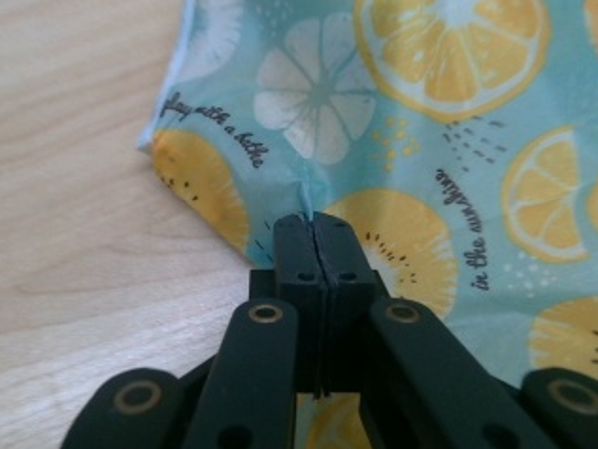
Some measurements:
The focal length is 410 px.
Q1. Is it point (x=344, y=431) or point (x=268, y=357) that's closer to the camera?
A1. point (x=268, y=357)

Q2. Find the distance between point (x=8, y=412) and point (x=17, y=221).
A2. 5.4cm

Q3. the camera and point (x=336, y=55) less than 18cm apart?
A3. yes

Q4. Estimate the camera's range to point (x=17, y=221).
A4. 11.8cm

Q5. Is point (x=23, y=310) less than 6.2cm out from the lens?
A5. no

Q6. i need the depth for point (x=8, y=412)
A6. 10.1cm

Q7. Distance, point (x=344, y=431) to point (x=23, y=310)?
A7. 9.3cm

